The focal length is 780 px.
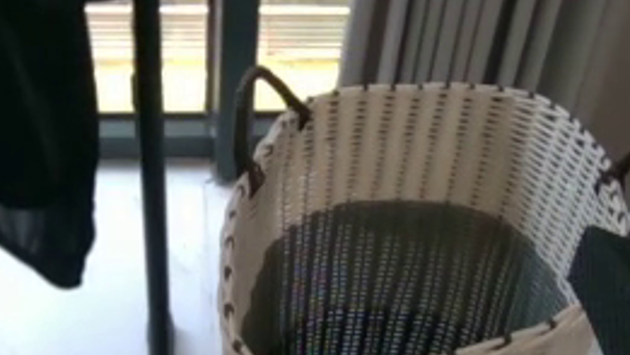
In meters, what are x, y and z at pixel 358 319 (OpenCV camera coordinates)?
(0.064, 0.219, 1.193)

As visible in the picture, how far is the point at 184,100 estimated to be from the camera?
171.7 centimetres

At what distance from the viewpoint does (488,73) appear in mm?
1690

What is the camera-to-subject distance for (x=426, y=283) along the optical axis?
3.914ft

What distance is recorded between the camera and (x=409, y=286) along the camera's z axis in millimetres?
1190

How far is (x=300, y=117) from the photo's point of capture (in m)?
1.020

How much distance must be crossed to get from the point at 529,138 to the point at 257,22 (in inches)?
27.99

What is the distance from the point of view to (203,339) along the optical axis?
1274mm

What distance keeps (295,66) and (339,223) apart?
29.13 inches

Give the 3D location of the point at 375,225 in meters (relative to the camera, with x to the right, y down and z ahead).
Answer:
(0.085, 0.072, 1.155)

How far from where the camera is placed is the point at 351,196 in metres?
1.127

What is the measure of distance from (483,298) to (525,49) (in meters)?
0.696

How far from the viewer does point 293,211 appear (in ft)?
3.466

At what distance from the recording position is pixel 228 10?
63.65 inches

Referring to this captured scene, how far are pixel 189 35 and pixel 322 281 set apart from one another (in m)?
0.776

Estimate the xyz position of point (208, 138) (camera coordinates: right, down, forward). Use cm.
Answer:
(-23.4, -8.2, 170.7)
